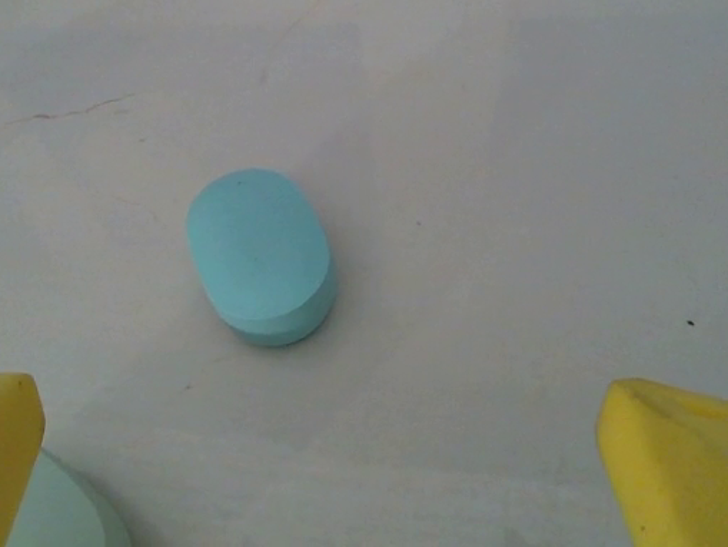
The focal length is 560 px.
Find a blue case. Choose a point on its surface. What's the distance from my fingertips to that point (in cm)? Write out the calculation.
Where the fingertips would meet: at (318, 404), depth ≈ 9.4 cm
Blue case: at (261, 254), depth ≈ 16.8 cm
Ahead = object depth - fingertip depth = 16.8 - 9.4 = 7.4 cm
Right of the fingertips ≈ -1.6 cm
Down from the fingertips ≈ -1.8 cm
Straight-line distance = √(ahead² + right² + down²) = √(7.4² + (-1.6)² + (-1.8)²) = 7.8 cm
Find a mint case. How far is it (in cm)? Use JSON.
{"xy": [67, 516], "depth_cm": 13.6}
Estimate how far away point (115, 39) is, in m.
0.30
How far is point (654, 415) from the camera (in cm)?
7.9
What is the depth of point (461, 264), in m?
0.19
